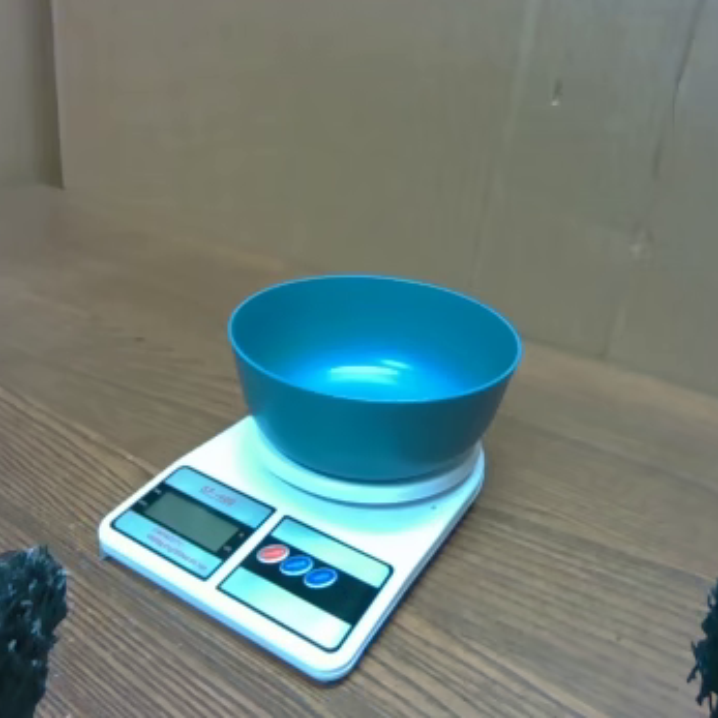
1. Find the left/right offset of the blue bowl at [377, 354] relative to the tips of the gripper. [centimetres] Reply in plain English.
I need to move sideways to line up with the blue bowl at [377, 354], and the move is 1.2 centimetres left.
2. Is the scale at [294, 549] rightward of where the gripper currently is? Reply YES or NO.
NO
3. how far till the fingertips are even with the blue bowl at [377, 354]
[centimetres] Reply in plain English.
The forward distance from the fingertips along the gripper's pointing direction to the blue bowl at [377, 354] is 34.9 centimetres.
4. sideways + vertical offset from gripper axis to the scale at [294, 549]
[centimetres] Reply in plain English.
The sideways and vertical offset from the gripper's axis to the scale at [294, 549] is 5.0 centimetres left and 16.3 centimetres down.
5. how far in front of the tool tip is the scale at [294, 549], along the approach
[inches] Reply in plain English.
Counting only the direction the gripper points, the scale at [294, 549] is ahead of the jaw tips by 7.5 inches.
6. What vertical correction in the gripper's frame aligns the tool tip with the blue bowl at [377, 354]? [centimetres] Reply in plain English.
The TCP, moving up or down in the gripper frame to center on the blue bowl at [377, 354], needs to go 13.0 centimetres down.
